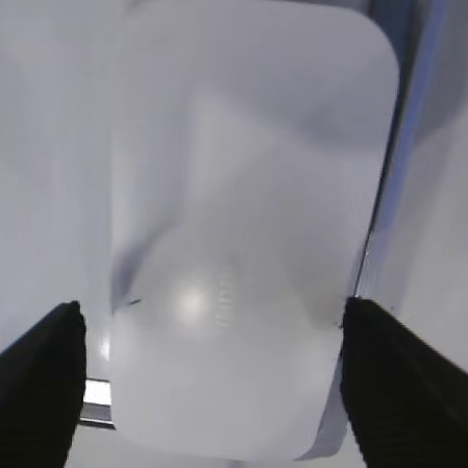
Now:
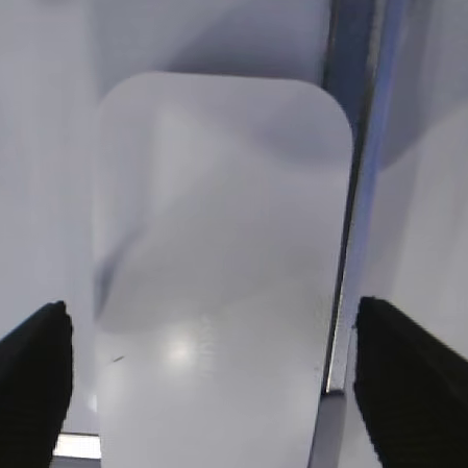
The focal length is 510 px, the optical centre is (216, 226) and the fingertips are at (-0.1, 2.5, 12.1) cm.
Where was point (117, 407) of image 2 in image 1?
[129, 364]
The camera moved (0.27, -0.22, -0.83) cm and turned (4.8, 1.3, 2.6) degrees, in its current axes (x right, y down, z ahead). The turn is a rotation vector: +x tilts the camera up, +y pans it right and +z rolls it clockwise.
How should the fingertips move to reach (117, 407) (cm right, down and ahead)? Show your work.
Match in image 1: (129, 364)
Lens distortion: small
Corrected for the turn = (129, 364) rotated by (-4.8, -1.3, -2.6) degrees = (122, 416)
Disparity in y = 416 − 407 = 9 px, too small to triangulate
Estimated depth ≈ 14.3 cm
Right of the camera = (x − centre x) × depth ÷ focal length = (117 − 216) × 14.3 ÷ 510 = -2.8 cm
Down from the camera = (y − centre y) × depth ÷ focal length = (407 − 226) × 14.3 ÷ 510 = 5.1 cm
Offset = (right, down, depth) − fingertips = (-2.8, 5.1, 14.3) − (-0.1, 2.5, 12.1) = (-2.7, 2.6, 2.2) cm
Between the fingers? no
